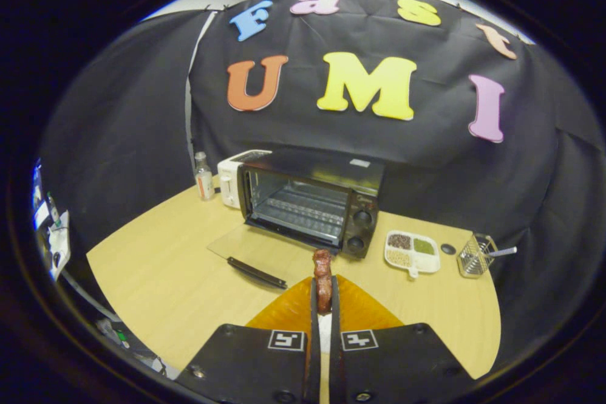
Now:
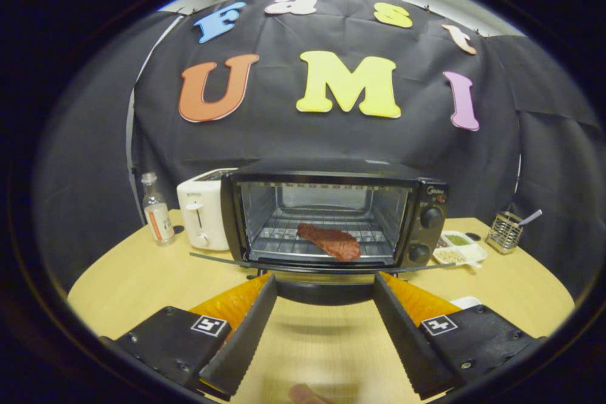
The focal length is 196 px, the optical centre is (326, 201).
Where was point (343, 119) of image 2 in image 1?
[357, 118]
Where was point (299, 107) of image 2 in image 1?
[319, 105]
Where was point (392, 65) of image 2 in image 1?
[412, 67]
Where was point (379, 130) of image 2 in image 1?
[390, 130]
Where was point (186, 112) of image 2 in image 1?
[233, 102]
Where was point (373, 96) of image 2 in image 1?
[387, 98]
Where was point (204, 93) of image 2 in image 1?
[246, 87]
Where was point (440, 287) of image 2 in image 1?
[365, 274]
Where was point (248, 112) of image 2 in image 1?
[280, 106]
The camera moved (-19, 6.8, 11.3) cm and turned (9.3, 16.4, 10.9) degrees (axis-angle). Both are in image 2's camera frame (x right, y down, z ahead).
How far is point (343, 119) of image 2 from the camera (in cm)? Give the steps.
In image 1: (357, 118)
Lens distortion: too large to triangulate
Estimated depth ≈ 57.7 cm
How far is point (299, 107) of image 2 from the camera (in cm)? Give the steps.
In image 1: (319, 105)
Lens distortion: too large to triangulate
Estimated depth ≈ 55.5 cm
